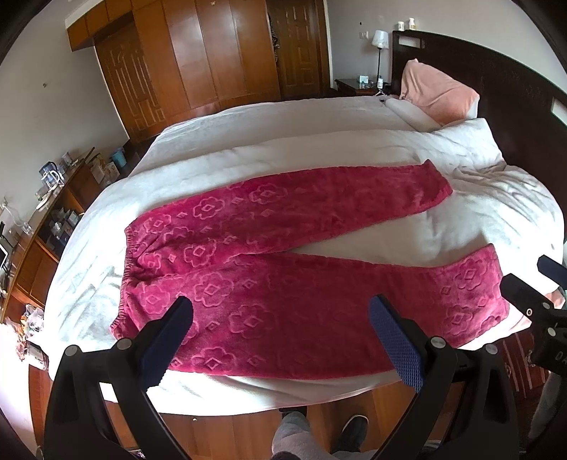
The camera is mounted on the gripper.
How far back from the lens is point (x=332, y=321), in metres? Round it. ~0.36 m
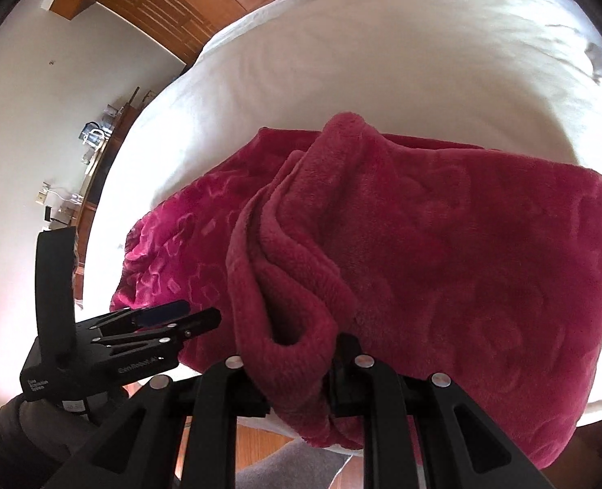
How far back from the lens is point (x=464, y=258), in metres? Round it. ~0.12 m
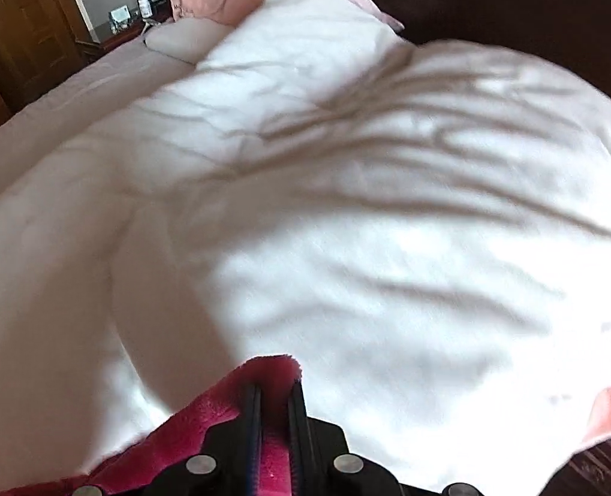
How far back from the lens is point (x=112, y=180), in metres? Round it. ~0.44 m
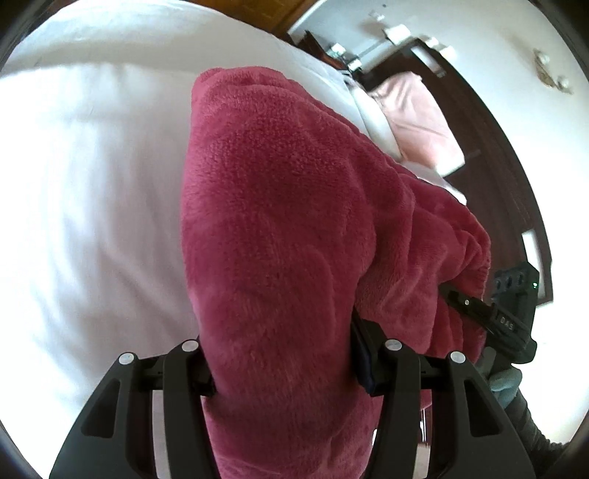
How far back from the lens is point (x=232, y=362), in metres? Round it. ~0.07 m
